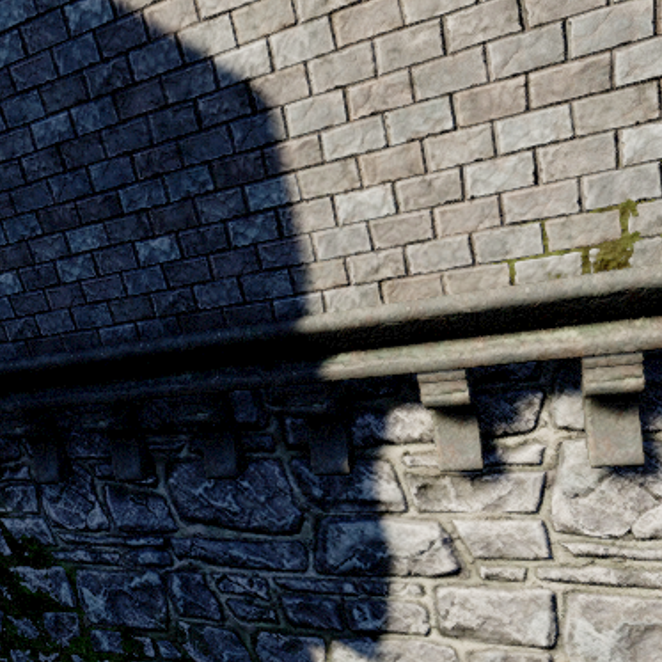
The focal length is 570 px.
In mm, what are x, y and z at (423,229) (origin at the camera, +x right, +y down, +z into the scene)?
(534, -581, 3408)

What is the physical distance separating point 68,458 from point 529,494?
4.31 metres

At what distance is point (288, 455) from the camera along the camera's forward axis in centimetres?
473

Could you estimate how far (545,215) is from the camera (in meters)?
3.20

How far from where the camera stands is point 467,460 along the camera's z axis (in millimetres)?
4049

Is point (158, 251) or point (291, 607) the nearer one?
point (158, 251)

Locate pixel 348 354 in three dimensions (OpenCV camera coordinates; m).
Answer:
(0.11, 0.17, 3.92)

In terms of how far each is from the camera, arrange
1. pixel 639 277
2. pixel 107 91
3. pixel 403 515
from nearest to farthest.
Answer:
pixel 639 277
pixel 107 91
pixel 403 515

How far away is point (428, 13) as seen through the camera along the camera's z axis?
3.10 metres

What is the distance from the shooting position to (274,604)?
17.2 ft

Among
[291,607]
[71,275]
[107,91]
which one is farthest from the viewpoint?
[291,607]

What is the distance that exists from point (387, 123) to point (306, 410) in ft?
6.58

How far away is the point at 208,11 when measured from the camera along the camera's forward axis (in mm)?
3428

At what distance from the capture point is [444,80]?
10.4 feet

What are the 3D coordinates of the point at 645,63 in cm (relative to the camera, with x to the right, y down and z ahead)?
(150, -127, 289)

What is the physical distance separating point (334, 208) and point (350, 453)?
76.1 inches

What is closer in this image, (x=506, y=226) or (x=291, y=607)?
(x=506, y=226)

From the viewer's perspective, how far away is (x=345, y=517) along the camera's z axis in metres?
4.73

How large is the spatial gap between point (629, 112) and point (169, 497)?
4644mm

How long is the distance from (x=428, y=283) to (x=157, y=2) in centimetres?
234

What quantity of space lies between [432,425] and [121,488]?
3.17 meters

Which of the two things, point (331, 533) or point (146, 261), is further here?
point (331, 533)

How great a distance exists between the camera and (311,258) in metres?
3.66
